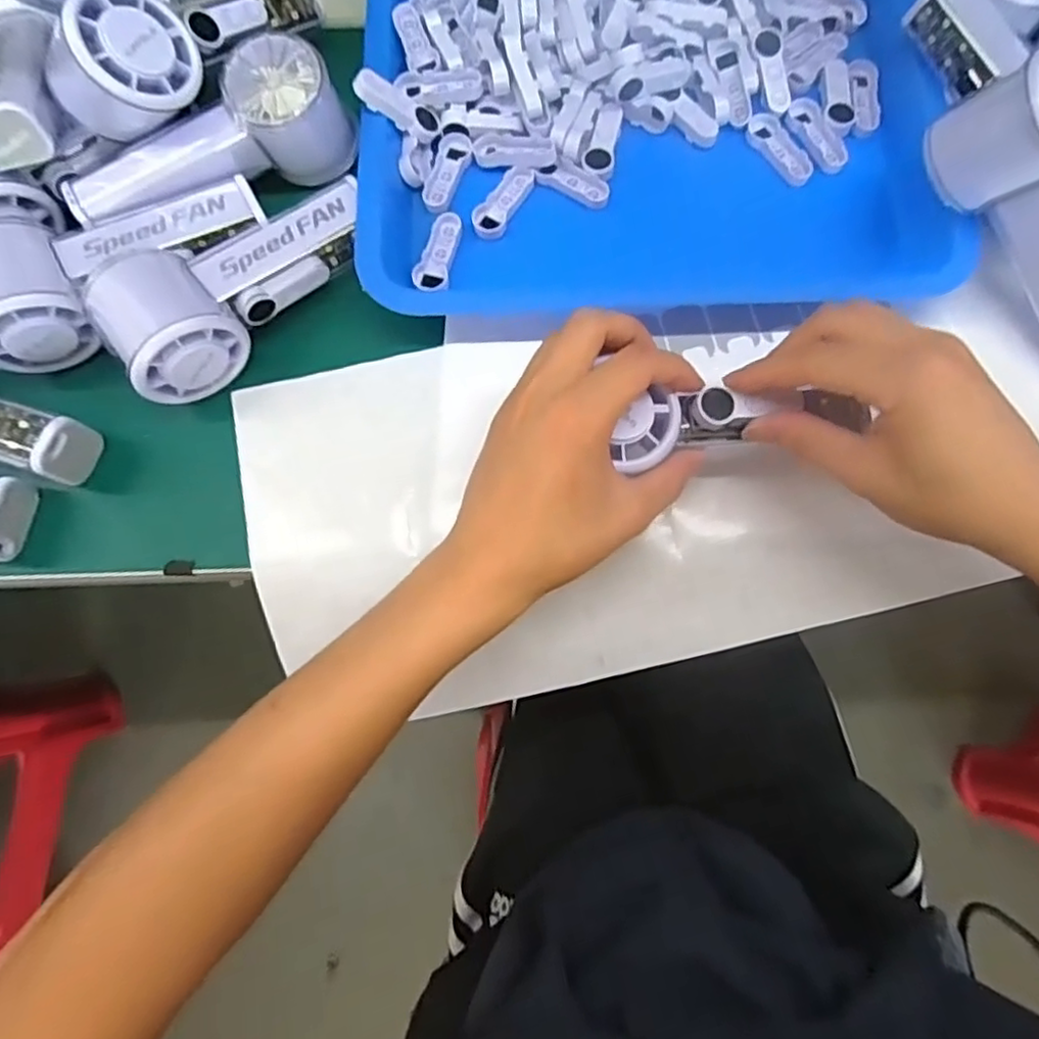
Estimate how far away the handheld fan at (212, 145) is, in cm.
36.6
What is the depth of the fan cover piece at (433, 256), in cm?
37.7
